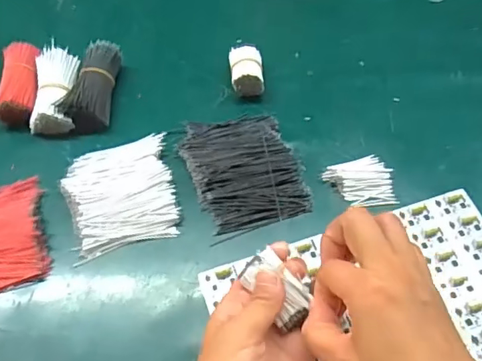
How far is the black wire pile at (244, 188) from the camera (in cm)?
45.8
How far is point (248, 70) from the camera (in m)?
0.49
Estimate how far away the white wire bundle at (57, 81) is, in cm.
49.9
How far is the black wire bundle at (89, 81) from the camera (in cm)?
50.7
